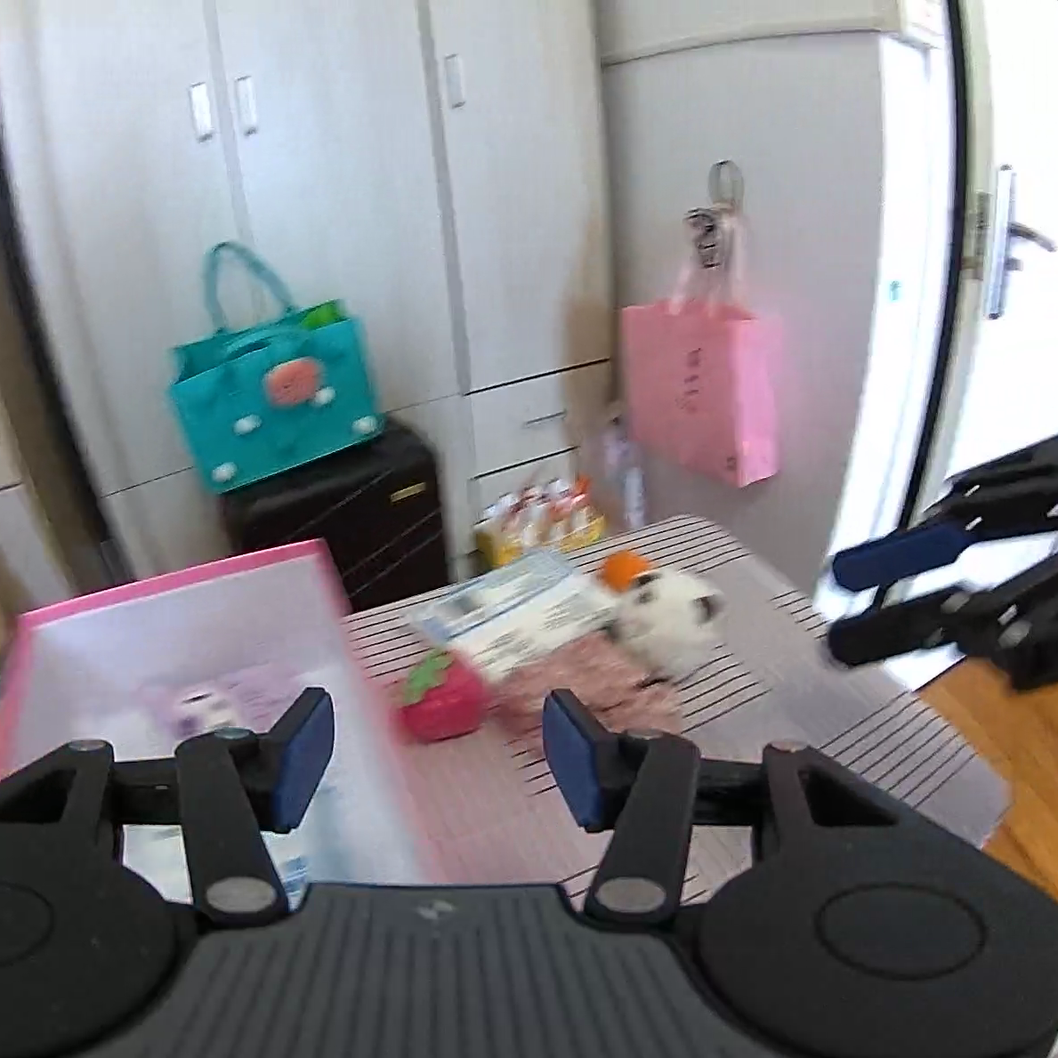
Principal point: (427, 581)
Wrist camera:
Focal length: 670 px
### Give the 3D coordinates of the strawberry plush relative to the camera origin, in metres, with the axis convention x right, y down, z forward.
[0.008, 0.086, 0.384]

